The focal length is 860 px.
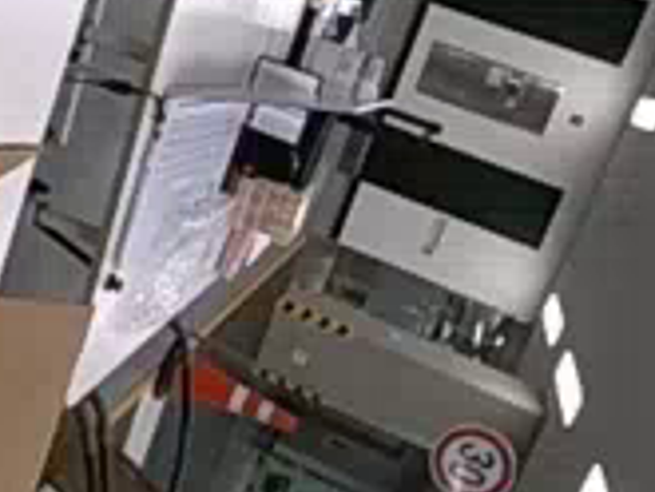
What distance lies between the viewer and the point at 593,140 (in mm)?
9915

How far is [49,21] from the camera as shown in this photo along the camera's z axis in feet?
1.555

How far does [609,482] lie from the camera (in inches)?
222.36

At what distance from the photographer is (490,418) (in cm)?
819.6

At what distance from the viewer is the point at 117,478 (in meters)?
2.059

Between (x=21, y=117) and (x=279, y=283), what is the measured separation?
8.049 meters

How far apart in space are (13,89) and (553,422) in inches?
300.56

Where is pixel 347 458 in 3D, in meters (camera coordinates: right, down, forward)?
(0.212, 2.767, 11.571)

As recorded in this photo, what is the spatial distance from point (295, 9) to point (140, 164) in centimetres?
54.0

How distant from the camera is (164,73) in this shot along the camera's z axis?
39.46 inches

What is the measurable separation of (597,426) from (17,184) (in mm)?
6310

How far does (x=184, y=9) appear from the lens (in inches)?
39.19

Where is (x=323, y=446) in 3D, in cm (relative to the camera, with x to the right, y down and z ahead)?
(-9.7, 262.5, 1158.0)

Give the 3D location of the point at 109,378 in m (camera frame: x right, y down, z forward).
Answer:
(-1.158, 0.702, 4.476)

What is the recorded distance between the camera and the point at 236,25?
1198 mm

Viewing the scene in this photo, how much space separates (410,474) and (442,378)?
376.7cm

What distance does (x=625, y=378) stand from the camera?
6214mm
